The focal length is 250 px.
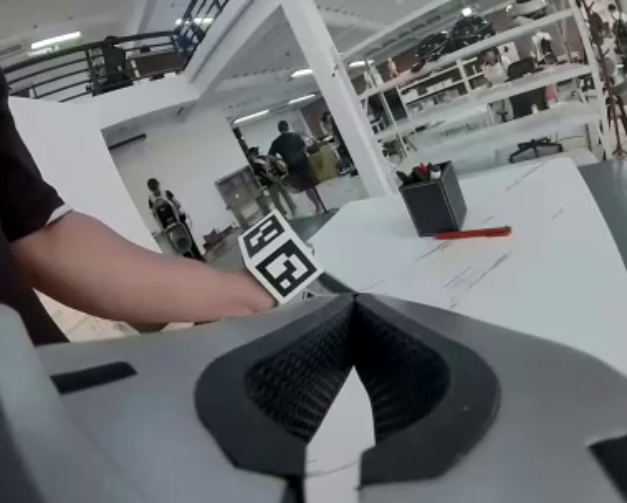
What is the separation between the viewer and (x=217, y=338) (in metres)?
0.083

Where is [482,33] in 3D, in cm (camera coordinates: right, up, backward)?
(120.5, 153.0, -108.6)

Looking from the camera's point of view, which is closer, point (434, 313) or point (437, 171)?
point (434, 313)

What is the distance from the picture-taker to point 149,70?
2995mm

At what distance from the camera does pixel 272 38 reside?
256.4cm

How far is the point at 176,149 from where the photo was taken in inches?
161.12

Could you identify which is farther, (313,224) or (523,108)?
(313,224)

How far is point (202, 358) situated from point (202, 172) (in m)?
5.023

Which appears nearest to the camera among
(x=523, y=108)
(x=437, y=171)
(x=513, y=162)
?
(x=437, y=171)

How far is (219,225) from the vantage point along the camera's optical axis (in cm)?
476.0

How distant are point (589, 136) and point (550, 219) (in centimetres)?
248.6

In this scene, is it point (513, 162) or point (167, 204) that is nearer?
point (513, 162)

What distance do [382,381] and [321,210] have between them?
155.11 inches

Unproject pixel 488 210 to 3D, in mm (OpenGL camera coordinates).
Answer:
(341, 63, -414)

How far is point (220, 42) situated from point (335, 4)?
1.669 m

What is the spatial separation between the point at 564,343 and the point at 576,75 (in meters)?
2.154

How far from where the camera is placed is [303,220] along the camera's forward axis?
390.5 centimetres

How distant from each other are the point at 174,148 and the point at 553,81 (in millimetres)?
5319

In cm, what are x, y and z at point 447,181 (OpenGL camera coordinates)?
(23.9, 11.7, -39.3)

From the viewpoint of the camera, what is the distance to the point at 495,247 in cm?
33.7

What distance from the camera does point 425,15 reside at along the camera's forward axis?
1287 mm

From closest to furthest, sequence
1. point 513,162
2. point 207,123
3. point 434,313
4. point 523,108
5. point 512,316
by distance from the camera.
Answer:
point 434,313 < point 512,316 < point 523,108 < point 513,162 < point 207,123

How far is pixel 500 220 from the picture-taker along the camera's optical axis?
373 millimetres
